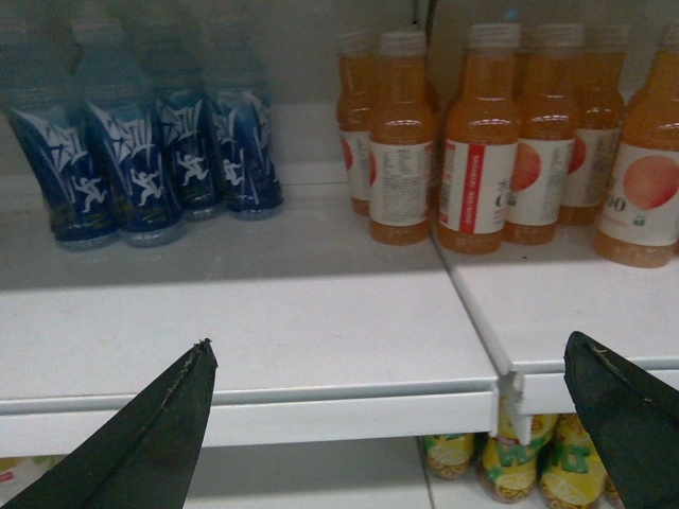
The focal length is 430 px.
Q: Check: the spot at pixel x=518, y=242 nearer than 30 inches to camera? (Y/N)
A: Y
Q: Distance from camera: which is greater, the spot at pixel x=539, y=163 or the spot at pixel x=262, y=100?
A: spot at pixel x=262, y=100
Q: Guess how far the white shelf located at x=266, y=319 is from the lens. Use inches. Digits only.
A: 13.4
